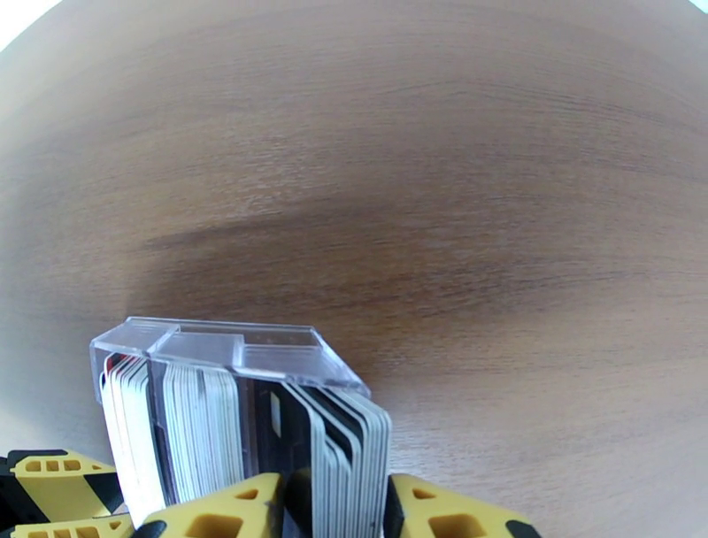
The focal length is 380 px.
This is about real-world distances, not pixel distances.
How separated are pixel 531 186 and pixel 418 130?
53 millimetres

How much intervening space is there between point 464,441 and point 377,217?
10.2cm

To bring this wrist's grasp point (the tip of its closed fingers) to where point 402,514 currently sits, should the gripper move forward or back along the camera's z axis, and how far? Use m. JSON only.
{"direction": "back", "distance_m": 0.021}

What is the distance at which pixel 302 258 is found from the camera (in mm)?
148

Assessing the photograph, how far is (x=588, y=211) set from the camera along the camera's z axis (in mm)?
136

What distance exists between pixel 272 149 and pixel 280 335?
0.077 meters

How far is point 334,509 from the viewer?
7.4 cm

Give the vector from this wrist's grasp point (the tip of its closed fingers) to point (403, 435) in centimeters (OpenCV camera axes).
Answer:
(2.1, 1.1, 5.9)

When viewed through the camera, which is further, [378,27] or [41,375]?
[41,375]

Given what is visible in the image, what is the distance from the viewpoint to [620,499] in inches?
5.55

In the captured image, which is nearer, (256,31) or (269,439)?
(269,439)

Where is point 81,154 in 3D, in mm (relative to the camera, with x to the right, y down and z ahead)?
(-149, -77, 155)

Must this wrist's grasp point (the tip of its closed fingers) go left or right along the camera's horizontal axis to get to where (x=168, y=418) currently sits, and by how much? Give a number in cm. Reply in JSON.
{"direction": "left", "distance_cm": 5.2}

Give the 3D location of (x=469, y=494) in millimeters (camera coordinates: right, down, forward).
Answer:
(57, 94, 148)

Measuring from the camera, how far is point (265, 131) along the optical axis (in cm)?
14.6

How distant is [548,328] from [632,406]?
0.242 ft

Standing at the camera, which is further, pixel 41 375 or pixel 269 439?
pixel 41 375

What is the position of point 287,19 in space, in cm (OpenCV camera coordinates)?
(-3.0, -13.3, 14.2)

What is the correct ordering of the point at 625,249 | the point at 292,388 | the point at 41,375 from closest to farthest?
the point at 292,388
the point at 625,249
the point at 41,375

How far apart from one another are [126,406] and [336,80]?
14.8 cm

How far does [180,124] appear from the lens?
0.488 feet

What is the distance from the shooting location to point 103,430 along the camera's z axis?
6.47 inches

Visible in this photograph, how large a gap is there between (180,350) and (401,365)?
85 mm

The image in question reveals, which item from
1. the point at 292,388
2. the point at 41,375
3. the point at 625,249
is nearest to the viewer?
the point at 292,388

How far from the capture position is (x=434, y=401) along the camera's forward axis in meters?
0.147

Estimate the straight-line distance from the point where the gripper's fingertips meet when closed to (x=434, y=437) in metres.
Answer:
0.069

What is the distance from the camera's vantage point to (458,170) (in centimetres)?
14.1
